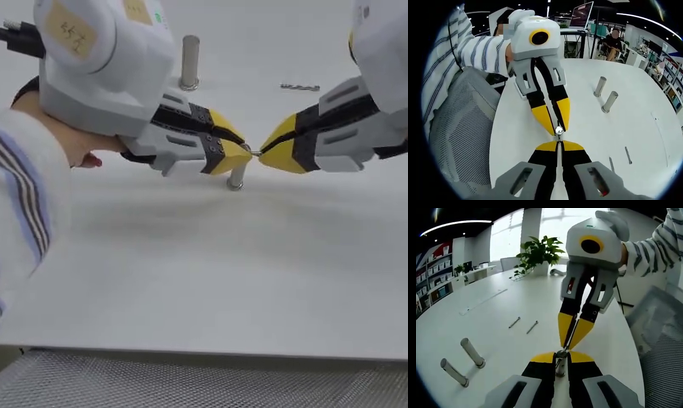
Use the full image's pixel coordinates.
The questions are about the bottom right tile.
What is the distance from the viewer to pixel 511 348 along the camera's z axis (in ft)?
0.637

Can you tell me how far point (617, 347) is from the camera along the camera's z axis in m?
0.182

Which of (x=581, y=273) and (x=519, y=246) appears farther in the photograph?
(x=519, y=246)

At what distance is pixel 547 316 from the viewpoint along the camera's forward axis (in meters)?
0.300

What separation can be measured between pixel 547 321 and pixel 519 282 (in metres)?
0.456

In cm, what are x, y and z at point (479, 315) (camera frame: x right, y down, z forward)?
(-25.1, 2.6, 29.5)

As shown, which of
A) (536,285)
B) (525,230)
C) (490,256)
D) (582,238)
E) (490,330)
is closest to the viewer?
(582,238)

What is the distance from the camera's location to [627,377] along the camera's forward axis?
0.371 feet

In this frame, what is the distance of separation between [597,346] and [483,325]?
1.032 feet

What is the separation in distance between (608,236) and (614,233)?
1.2 cm

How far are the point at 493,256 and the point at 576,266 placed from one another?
4.244 metres

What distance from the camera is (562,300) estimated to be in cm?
14.9

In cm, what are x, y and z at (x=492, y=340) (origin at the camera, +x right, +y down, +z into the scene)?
(-14.0, 7.7, 20.8)

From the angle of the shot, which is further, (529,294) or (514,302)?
(529,294)

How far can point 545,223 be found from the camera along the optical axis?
1971mm

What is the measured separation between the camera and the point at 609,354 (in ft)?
0.558

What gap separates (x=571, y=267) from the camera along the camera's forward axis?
0.478 ft
